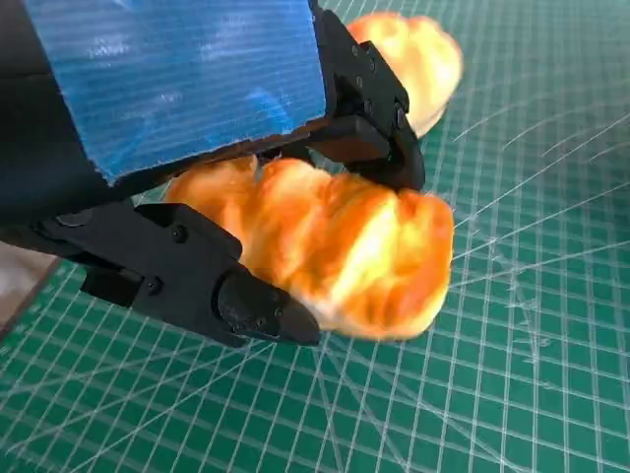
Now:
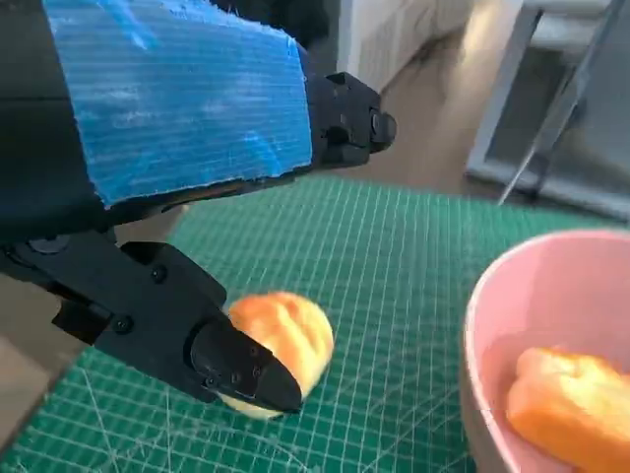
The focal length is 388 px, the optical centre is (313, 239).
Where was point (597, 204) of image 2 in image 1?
out of view
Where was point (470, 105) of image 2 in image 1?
out of view
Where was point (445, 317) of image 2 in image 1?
[602, 56]
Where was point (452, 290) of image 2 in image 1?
[610, 30]
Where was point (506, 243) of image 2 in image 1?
out of view
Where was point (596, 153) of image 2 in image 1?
out of view
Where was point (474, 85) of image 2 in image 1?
out of view
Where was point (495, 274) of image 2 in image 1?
out of view
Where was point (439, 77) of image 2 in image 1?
out of view
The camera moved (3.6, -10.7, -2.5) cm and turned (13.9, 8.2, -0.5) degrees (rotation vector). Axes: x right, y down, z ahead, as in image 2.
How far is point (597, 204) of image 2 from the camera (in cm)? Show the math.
Match in image 1: out of view, so can't triangulate
Depth ≈ 131.1 cm
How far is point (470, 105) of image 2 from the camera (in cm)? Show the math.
Match in image 1: out of view, so can't triangulate
Depth ≈ 192.2 cm
